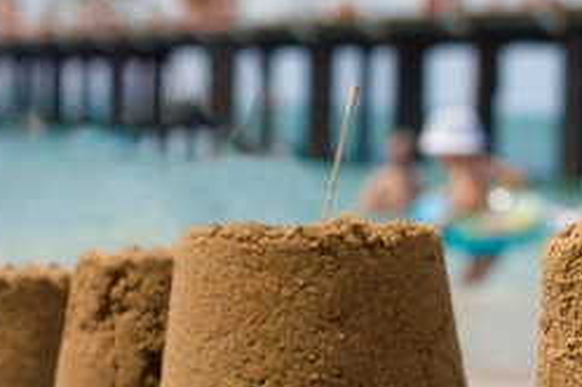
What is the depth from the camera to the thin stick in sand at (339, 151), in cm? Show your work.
Edge pixels: (357, 81), (322, 223)
Physical size across the view ≈ 31.0 cm
Apparent size = sqrt((357 - 322)^2 + (223 - 81)^2) = 146 px
Focal length ≈ 2190 px
Depth = focal length * physical size / apparent size = 2190 * 31.0 / 146 = 465.0 cm
